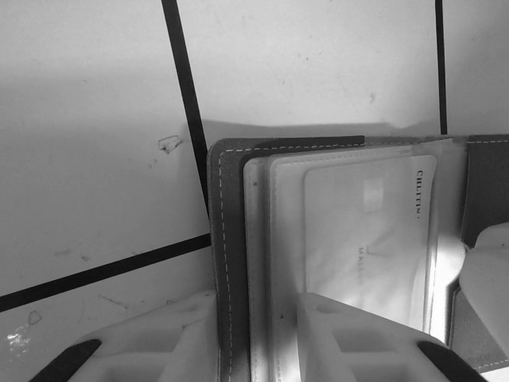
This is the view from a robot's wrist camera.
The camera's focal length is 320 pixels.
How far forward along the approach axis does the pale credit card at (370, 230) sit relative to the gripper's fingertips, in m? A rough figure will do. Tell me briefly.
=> Approx. 0.02 m.
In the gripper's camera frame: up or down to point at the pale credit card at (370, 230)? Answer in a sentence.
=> Move up in the image.
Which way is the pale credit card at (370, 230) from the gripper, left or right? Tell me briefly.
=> Right, I think.
